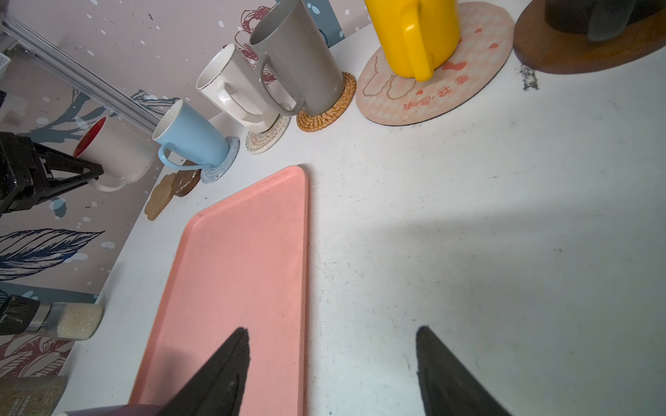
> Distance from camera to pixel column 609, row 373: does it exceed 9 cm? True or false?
True.
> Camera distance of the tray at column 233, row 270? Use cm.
30.8
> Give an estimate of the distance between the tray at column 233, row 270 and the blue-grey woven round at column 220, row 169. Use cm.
22.5
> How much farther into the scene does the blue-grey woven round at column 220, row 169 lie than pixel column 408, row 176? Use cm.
22.5
